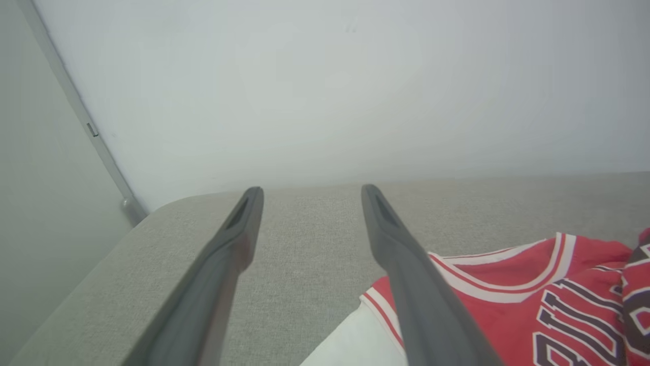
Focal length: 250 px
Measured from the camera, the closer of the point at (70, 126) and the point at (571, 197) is the point at (571, 197).
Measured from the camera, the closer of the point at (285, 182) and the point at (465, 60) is the point at (465, 60).
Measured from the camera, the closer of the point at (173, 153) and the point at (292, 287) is the point at (292, 287).
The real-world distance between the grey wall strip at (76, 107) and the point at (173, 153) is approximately 24.4 centimetres.
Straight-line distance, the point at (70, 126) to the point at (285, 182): 53.3 centimetres.
